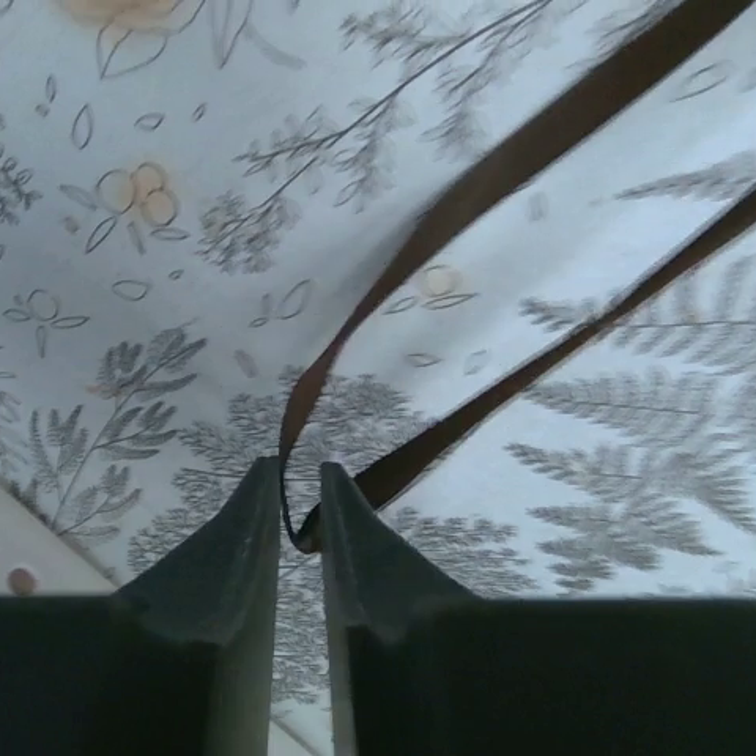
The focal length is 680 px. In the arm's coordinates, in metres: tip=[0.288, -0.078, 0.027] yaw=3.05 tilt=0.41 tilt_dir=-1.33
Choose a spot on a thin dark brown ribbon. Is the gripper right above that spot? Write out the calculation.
Thin dark brown ribbon: pixel (651, 55)
Where the gripper would land: (317, 421)
Gap right in the picture ≈ 0.059 m
Gap up in the picture ≈ 0.083 m
Picture right, in the arm's axes = (cos(yaw), sin(yaw)) = (cos(3.05), sin(3.05)) = (-0.996, 0.091)
Picture up, in the arm's axes = (-sin(yaw), cos(yaw)) = (-0.091, -0.996)
Move = gap right * picture right + gap up * picture up = 0.059 * (-0.996, 0.091) + 0.083 * (-0.091, -0.996) = (-0.066, -0.077) m
New position = tip + move = (0.288, -0.078) + (-0.066, -0.077) = (0.222, -0.155) m
Distance to move = sqrt((-0.066)^2 + (-0.077)^2) = 0.101 m
Lined up (within 0.02 m)? 0.101 >= 0.02, so no
